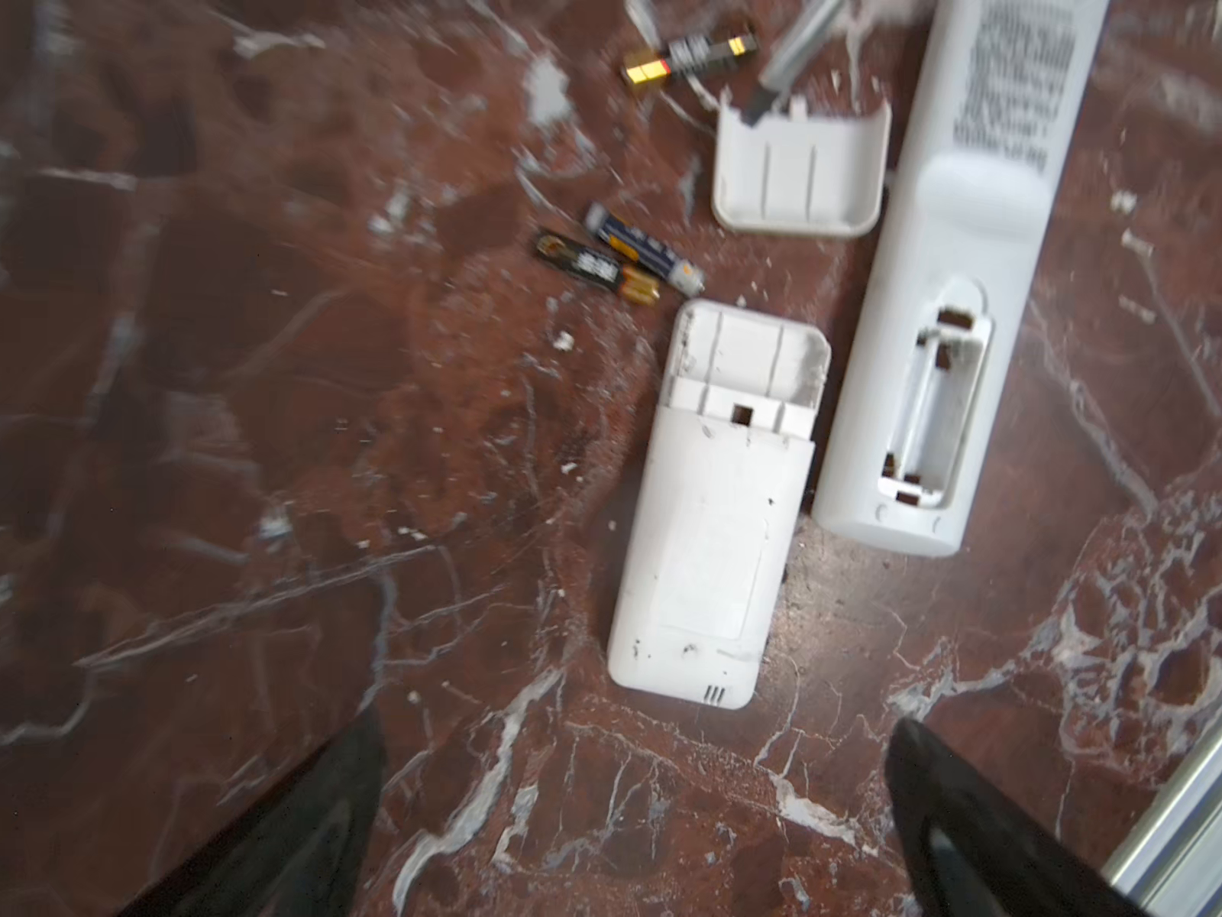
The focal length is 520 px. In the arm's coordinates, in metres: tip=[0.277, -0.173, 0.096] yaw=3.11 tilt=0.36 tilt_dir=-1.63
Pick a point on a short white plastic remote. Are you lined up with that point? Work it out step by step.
Short white plastic remote: at (703, 555)
Going straight down, the gripper lands at: (624, 589)
Offset right in the picture ≈ 0.028 m
Offset up in the picture ≈ 0.012 m
Picture right, in the arm's axes = (cos(yaw), sin(yaw)) = (cos(3.11), sin(3.11)) = (-1.000, 0.032)
Picture up, in the arm's axes = (-sin(yaw), cos(yaw)) = (-0.032, -1.000)
Move = offset right · picture right + offset up · picture up = 0.028 · (-1.000, 0.032) + 0.012 · (-0.032, -1.000) = (-0.028, -0.011) m
New position = tip + move = (0.277, -0.173) + (-0.028, -0.011) = (0.249, -0.184) m
Length of the move = √((-0.028)² + (-0.011)²) = 0.030 m
Lined up (within 0.02 m)? 0.030 ≥ 0.02, so no
